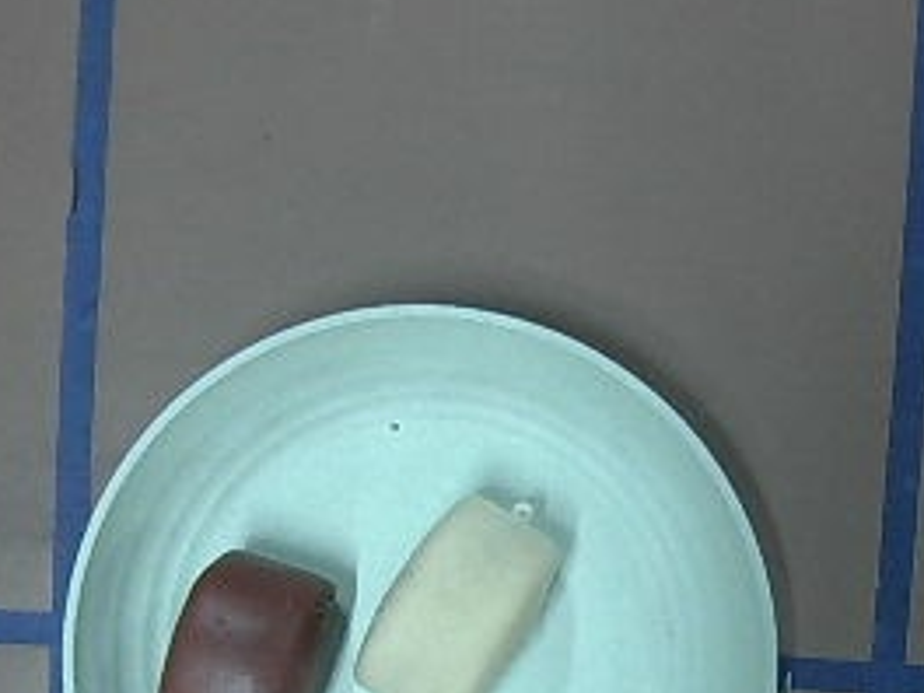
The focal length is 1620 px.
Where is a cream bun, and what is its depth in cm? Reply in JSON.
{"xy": [460, 610], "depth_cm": 44.7}
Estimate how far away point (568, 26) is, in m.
0.47
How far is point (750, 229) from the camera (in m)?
0.47
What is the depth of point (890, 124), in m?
0.47
